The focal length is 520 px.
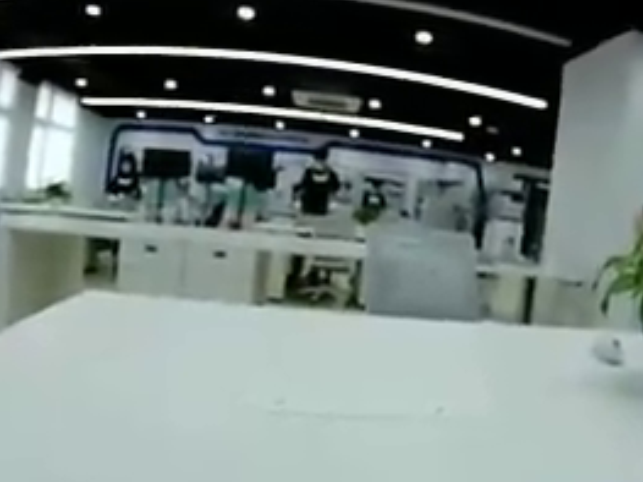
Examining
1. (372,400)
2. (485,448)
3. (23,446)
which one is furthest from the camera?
(372,400)

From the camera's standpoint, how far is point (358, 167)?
5262mm

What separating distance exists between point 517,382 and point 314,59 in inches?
180.16

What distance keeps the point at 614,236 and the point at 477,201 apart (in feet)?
7.00

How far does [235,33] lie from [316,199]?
6.215 ft

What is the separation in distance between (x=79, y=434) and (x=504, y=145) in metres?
5.25

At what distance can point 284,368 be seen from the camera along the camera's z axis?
738mm

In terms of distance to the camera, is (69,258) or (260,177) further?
(260,177)

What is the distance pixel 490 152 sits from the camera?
511.8 cm

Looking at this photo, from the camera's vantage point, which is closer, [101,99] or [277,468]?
[277,468]

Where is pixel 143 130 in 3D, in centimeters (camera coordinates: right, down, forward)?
(-213.9, -129.9, 575.0)

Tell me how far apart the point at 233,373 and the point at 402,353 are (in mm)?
323

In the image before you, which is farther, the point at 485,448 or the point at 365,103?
the point at 365,103

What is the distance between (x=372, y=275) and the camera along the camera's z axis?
1866mm

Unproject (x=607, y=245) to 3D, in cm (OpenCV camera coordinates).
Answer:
(179.1, 0.8, 289.4)

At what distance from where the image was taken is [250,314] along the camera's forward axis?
1.07 m

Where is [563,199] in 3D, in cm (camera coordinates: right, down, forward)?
(179.1, -33.6, 354.3)

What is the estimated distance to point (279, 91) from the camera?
18.064ft

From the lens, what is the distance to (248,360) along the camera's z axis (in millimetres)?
757

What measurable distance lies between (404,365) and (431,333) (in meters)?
0.26

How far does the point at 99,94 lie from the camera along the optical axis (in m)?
5.84

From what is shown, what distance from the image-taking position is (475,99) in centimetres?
497.6

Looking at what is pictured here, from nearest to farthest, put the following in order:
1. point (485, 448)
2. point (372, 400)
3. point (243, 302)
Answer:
point (485, 448) → point (372, 400) → point (243, 302)
